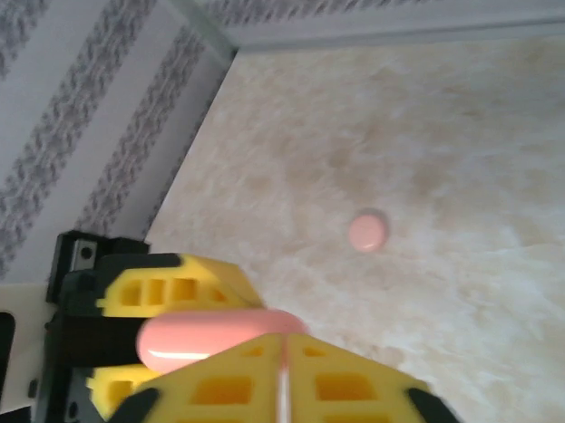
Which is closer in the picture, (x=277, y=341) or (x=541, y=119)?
(x=277, y=341)

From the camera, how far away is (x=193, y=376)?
6.8 centimetres

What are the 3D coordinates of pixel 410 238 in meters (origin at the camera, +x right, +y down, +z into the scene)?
(0.153, 0.033, 0.427)

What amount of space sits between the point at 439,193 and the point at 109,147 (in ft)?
1.95

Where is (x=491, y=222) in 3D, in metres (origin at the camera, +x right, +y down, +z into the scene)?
(0.227, 0.012, 0.386)

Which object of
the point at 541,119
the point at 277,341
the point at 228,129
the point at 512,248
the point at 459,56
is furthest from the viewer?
the point at 228,129

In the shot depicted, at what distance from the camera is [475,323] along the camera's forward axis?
35.8 cm

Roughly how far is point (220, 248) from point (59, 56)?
0.42 metres

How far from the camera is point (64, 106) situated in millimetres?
614

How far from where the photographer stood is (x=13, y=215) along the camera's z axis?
1.945 feet

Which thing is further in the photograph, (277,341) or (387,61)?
(387,61)

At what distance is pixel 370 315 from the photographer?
0.42 metres

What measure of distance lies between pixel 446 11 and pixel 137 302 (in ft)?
1.84

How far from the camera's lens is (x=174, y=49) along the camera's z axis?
0.74 meters

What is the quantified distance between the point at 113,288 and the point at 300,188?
0.42 metres

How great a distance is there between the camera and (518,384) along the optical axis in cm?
32.3

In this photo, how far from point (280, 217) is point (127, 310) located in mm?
410

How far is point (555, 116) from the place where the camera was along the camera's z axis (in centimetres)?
39.0

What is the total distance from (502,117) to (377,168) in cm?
15.7

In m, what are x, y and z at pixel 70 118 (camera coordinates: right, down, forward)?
(-0.374, -0.165, 0.624)

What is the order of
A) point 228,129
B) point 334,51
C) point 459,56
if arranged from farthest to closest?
point 228,129 > point 334,51 > point 459,56

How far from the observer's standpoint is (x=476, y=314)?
361 millimetres
